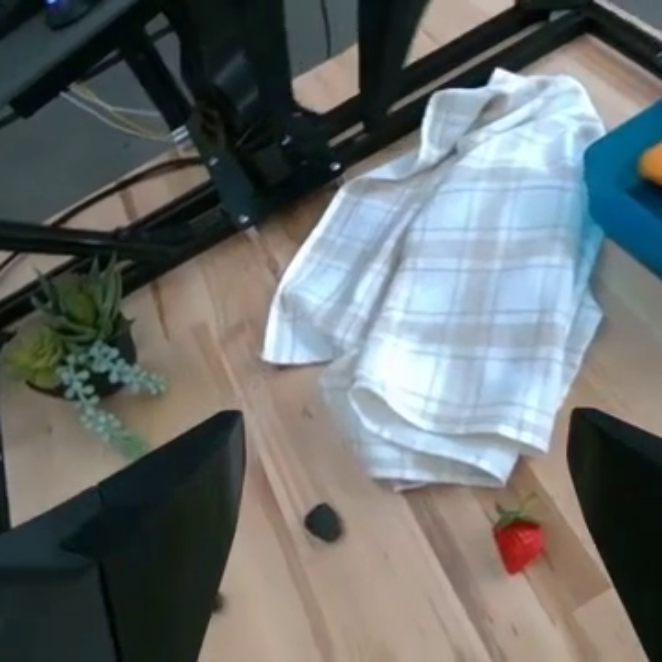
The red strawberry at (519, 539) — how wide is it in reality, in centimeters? 2.9 centimeters
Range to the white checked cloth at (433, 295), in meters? 0.496 meters
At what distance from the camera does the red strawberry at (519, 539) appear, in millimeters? 372 millimeters
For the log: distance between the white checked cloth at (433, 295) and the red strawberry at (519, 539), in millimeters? 206 millimeters
